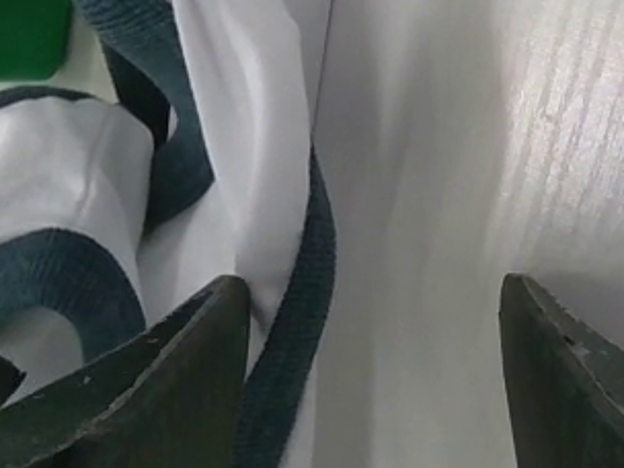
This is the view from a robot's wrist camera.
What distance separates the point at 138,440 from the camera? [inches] Roughly 3.3 in.
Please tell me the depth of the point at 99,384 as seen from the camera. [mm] 98 mm from the camera.
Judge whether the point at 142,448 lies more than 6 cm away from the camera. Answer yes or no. Yes
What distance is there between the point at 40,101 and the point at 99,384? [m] Roughly 0.109 m in a straight line.
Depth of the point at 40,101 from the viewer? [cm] Its depth is about 18.9 cm.
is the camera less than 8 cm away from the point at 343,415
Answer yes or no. No
